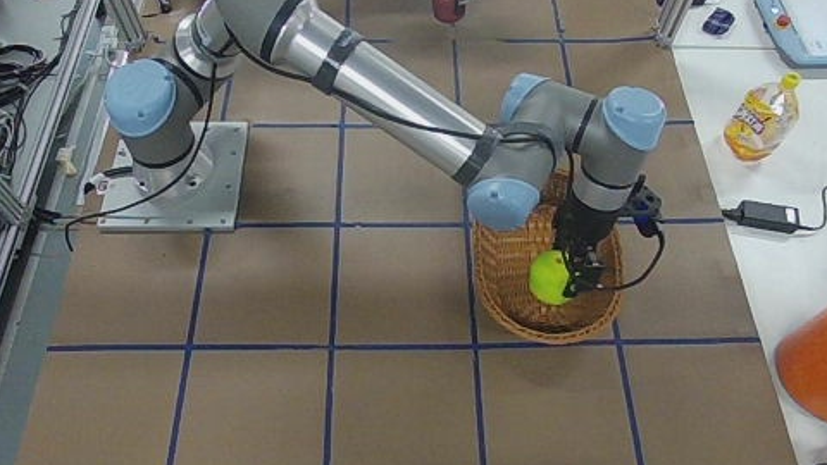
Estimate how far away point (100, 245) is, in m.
1.16
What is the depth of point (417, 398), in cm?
102.3
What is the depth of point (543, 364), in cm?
104.9
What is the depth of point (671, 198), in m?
1.20
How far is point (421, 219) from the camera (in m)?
1.19
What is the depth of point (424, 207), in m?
1.20
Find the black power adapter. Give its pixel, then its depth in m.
(764, 216), 1.256 m
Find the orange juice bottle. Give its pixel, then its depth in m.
(764, 121), 1.260 m
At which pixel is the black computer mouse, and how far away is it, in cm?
(721, 21), 152.9 cm
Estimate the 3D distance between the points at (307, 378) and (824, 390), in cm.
82.6
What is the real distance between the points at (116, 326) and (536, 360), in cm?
71.3
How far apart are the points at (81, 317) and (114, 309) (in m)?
0.06
